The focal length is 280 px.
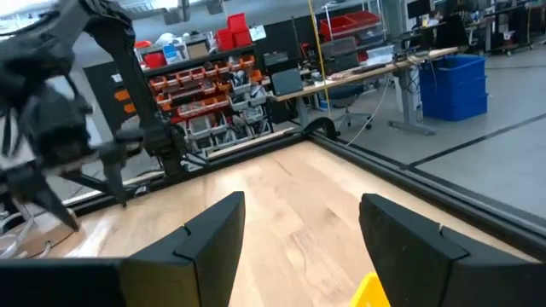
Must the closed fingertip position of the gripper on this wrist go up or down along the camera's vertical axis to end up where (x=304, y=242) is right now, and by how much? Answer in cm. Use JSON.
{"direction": "down", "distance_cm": 10.0}

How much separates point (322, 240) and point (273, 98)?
2126mm

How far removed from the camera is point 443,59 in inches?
115.97

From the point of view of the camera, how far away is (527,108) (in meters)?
2.783

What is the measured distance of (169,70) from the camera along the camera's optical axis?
7.578 feet

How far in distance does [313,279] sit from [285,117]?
3480 mm

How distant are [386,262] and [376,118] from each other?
12.929 feet

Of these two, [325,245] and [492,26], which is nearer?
[325,245]

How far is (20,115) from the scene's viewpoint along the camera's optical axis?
31.5 cm

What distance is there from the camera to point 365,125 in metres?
3.537

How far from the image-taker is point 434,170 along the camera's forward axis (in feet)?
7.071

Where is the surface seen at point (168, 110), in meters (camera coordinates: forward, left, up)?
(2.411, 0.925, 0.388)

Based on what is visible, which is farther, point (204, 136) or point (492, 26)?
point (492, 26)

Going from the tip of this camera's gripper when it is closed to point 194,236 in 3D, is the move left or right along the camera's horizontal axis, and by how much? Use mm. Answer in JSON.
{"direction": "left", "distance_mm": 30}

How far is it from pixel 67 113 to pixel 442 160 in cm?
252.9

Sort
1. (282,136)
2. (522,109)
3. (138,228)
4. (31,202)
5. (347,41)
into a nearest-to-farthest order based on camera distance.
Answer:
1. (31,202)
2. (138,228)
3. (282,136)
4. (522,109)
5. (347,41)

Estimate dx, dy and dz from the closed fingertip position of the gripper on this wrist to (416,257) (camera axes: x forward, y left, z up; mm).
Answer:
(-41, -25, -7)

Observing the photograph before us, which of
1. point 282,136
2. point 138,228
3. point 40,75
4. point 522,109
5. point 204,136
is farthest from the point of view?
point 522,109

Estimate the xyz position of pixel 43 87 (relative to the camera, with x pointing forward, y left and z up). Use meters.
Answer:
(0.336, 0.285, 0.083)

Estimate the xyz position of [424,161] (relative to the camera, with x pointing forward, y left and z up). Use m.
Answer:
(2.319, -1.270, -0.058)

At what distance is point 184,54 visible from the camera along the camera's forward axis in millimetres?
2333

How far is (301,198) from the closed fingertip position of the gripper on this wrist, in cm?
38.2

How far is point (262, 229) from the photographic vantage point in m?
0.424

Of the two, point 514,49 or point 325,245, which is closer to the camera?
point 325,245

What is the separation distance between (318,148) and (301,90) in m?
1.825

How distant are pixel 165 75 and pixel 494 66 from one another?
4.833 meters

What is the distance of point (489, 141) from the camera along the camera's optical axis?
2.355 metres
